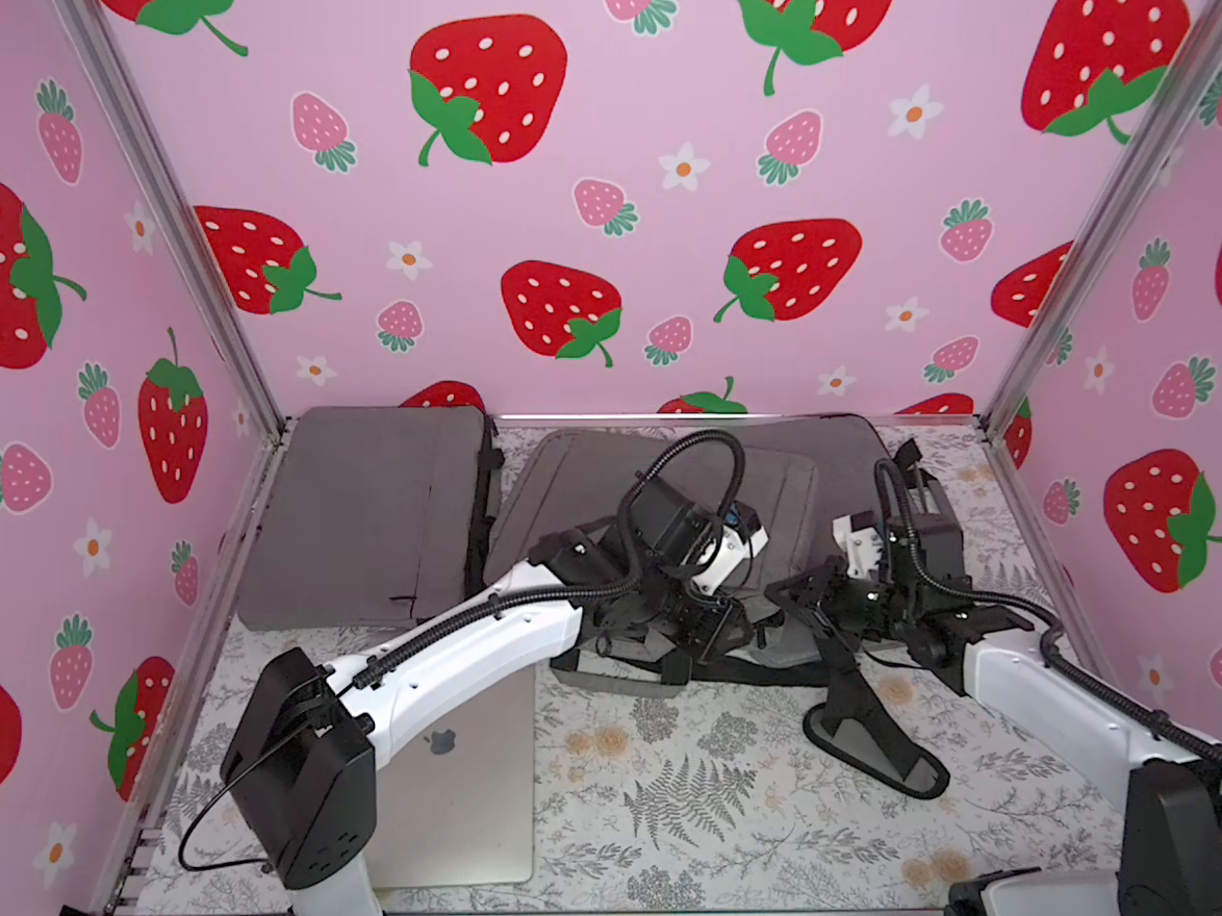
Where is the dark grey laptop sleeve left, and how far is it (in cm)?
(361, 492), 112.4 cm
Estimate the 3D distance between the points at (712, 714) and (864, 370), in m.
0.613
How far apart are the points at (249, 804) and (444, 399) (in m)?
0.846
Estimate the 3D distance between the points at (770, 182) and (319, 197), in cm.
57.5
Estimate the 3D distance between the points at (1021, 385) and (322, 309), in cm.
107.5
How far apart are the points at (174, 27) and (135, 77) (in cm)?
8.1
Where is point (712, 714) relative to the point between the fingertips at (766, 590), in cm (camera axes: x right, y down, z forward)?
-5.5, 15.7, 5.0
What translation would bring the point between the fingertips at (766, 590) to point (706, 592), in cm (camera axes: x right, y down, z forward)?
-9.4, -1.9, -17.0
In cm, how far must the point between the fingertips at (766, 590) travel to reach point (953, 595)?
22.2
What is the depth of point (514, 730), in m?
0.909
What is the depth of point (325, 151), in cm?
93.8
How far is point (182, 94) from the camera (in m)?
0.874
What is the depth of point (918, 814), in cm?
85.6
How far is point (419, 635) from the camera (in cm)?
50.8
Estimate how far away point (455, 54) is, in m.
0.854
